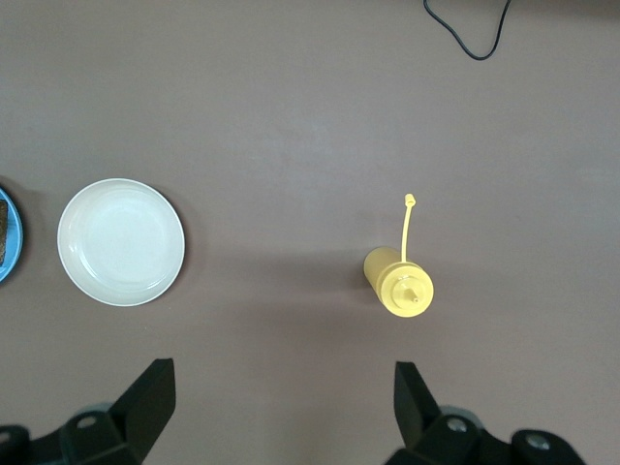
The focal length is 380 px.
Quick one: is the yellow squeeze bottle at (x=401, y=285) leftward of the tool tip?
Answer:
no
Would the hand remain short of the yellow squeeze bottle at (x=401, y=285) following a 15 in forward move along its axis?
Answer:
no
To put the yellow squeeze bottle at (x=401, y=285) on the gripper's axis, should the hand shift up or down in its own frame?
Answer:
down
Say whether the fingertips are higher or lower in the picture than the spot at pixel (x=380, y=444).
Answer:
higher
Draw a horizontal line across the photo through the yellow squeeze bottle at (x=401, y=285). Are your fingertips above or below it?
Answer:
below
